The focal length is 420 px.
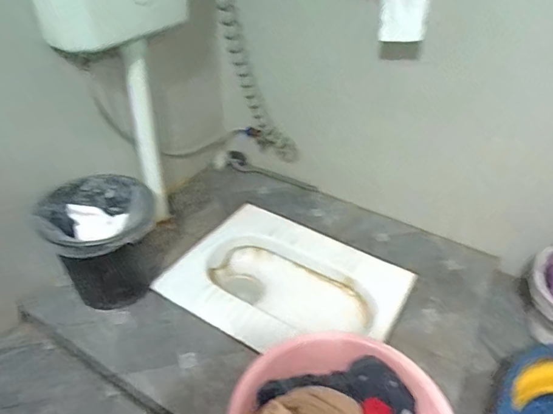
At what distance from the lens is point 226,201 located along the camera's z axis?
4.357ft

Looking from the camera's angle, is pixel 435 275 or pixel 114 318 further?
pixel 435 275

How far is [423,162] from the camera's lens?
51.68 inches

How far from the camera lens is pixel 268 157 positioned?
4.596 ft

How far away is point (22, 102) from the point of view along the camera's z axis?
101.8 cm

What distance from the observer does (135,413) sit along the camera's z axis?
858 mm

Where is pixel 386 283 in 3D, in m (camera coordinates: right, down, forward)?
(0.287, 0.201, 1.112)

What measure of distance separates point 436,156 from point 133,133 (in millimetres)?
905

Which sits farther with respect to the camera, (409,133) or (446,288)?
(409,133)

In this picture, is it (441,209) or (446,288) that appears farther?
(441,209)

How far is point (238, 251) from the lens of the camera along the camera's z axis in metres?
1.228

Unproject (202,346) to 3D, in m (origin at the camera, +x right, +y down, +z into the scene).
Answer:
(-0.160, 0.303, 0.922)

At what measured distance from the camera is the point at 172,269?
110.1cm

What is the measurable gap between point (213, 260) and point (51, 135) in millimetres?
556

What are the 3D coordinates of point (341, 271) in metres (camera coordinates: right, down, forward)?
(0.176, 0.174, 1.145)

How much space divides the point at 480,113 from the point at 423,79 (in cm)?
20.8

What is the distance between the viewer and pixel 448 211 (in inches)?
52.62

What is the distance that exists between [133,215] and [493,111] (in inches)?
39.61

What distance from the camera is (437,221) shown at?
1.352 meters

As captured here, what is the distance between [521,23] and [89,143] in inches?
45.93

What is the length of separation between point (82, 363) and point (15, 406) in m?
0.143

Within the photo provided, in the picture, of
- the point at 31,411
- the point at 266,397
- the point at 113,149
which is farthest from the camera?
the point at 113,149

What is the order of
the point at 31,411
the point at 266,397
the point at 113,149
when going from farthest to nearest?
1. the point at 113,149
2. the point at 31,411
3. the point at 266,397
